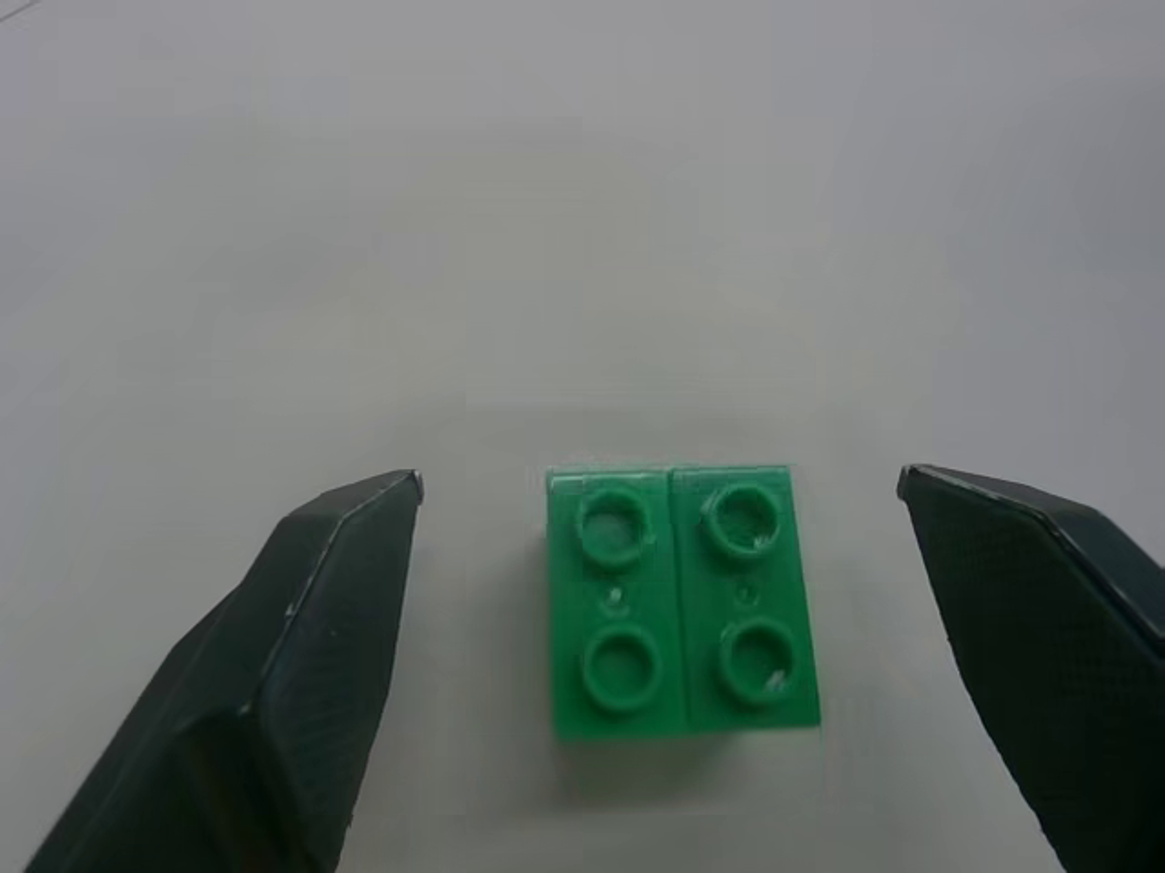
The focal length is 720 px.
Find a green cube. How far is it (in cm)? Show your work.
Pixel: (678, 590)
Edge pixels: (678, 468), (686, 732)
Apparent size = √((686 − 678)² + (732 − 468)²) = 264 px
Actual size ≈ 3.2 cm
Distance = focal length × actual size ÷ apparent size = 720 × 3.2 ÷ 264 = 8.7 cm
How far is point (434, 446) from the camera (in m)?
0.117
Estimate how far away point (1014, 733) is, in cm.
7.4
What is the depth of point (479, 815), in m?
0.091
